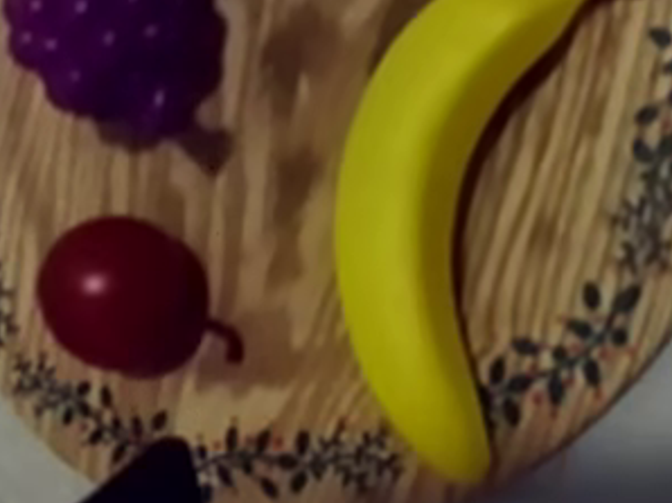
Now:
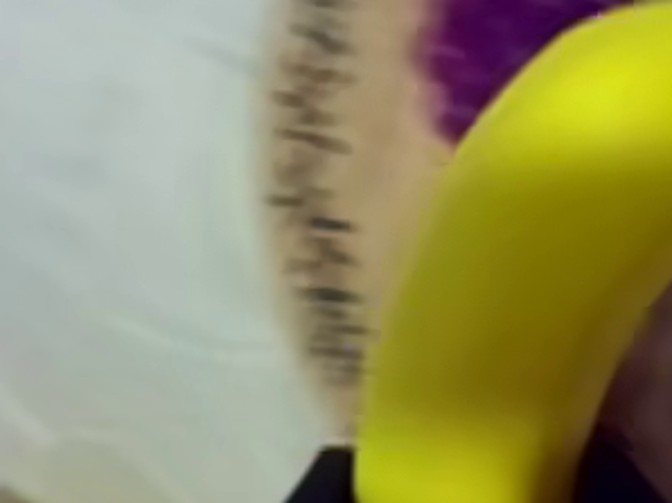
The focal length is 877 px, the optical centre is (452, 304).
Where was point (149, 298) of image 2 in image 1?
out of view
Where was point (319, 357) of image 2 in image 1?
out of view
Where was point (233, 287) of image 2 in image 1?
out of view
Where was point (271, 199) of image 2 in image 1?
out of view
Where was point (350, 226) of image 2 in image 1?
out of view
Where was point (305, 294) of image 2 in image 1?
out of view
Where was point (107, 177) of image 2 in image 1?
out of view
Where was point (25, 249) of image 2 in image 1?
out of view
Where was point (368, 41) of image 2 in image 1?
out of view
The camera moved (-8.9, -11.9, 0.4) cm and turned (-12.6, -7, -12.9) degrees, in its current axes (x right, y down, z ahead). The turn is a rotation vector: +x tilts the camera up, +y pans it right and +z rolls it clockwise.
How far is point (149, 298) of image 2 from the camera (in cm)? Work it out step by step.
Same point in image 1: out of view, so can't triangulate
Estimated depth ≈ 36.6 cm
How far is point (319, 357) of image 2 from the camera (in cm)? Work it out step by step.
Same point in image 1: out of view, so can't triangulate
Estimated depth ≈ 31.9 cm
